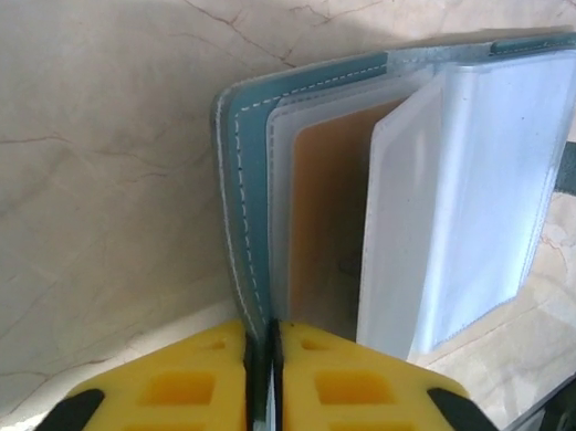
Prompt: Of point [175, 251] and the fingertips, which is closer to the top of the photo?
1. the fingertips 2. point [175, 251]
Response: 2

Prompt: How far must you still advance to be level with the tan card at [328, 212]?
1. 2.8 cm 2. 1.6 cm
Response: 2

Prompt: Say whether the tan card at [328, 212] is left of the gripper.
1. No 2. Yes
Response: 1

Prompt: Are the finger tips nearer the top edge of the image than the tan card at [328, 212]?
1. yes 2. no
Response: 2

